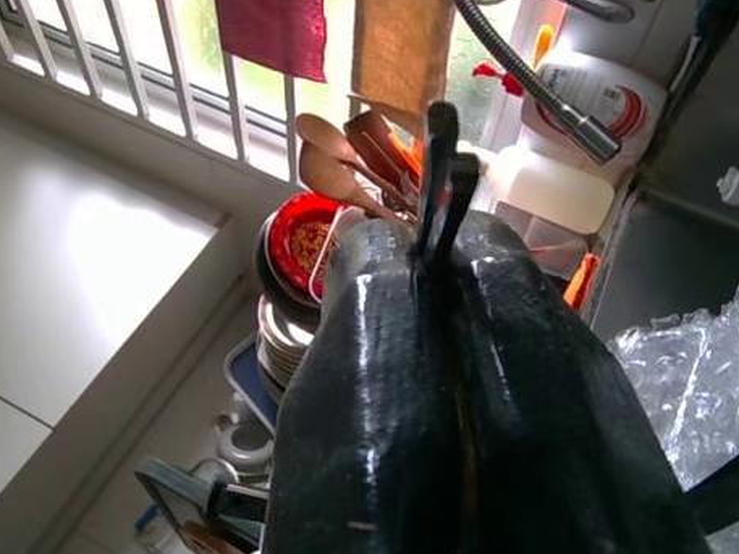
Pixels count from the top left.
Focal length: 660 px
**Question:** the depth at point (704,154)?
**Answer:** I'd estimate 59.2 cm.

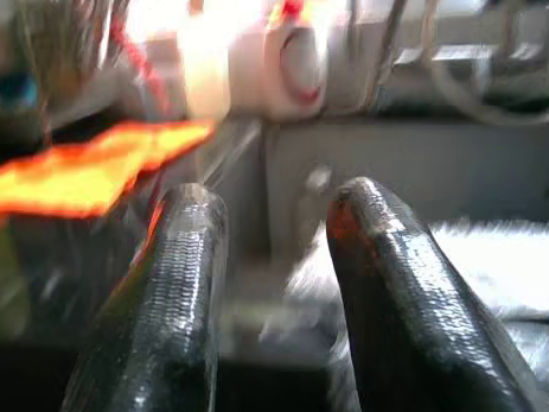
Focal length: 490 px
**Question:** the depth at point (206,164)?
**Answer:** I'd estimate 49.1 cm.

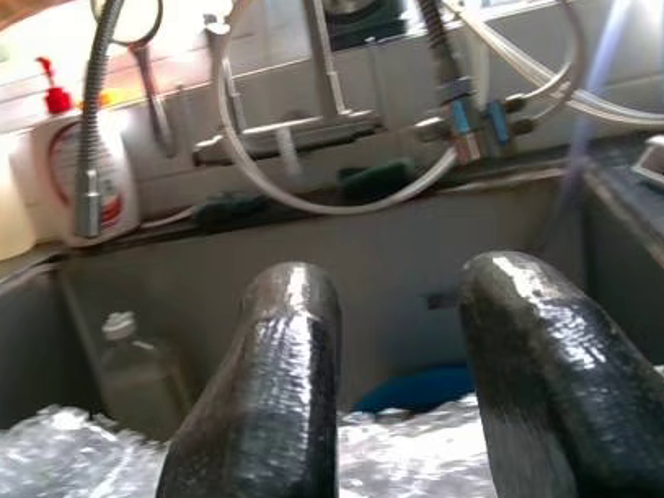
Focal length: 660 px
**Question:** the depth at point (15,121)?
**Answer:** I'd estimate 75.4 cm.

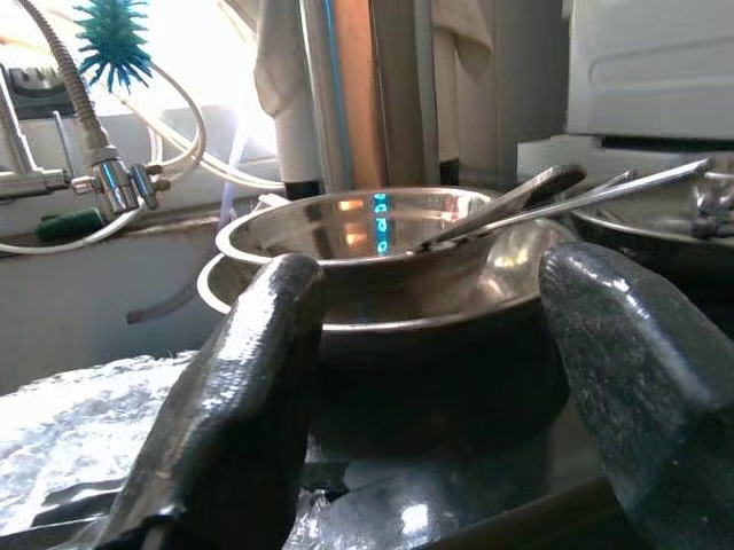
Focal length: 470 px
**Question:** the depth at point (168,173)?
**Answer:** I'd estimate 41.5 cm.

